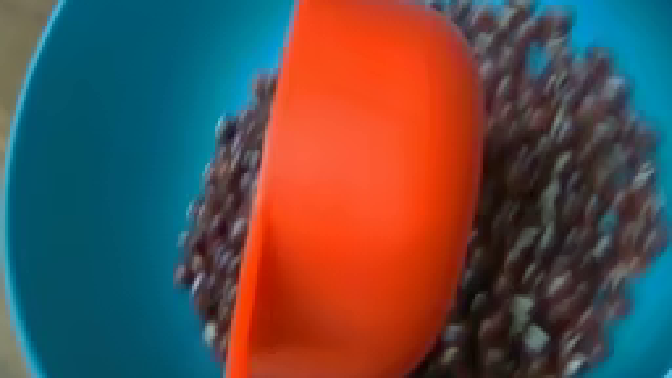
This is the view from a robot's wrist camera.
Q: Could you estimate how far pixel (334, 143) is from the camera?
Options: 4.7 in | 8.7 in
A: 4.7 in
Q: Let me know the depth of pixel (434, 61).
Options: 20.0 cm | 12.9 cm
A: 12.9 cm
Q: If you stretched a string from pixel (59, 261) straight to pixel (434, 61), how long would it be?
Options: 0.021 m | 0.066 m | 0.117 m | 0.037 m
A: 0.117 m
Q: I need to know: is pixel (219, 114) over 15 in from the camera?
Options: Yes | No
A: No
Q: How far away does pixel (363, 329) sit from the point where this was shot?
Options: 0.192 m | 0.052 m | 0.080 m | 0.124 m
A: 0.124 m
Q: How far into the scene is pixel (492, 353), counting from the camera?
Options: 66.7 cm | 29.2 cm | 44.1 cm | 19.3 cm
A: 19.3 cm
